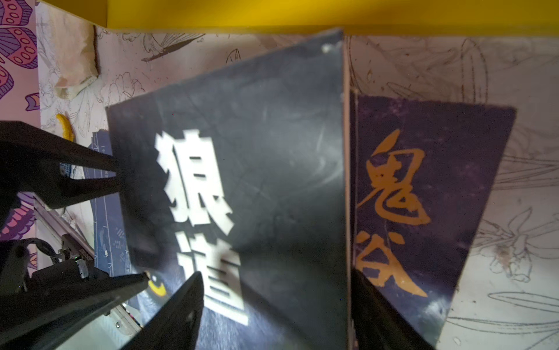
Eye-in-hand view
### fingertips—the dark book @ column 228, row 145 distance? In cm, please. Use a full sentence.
The distance from the fingertips to the dark book @ column 228, row 145 is 6.5 cm.

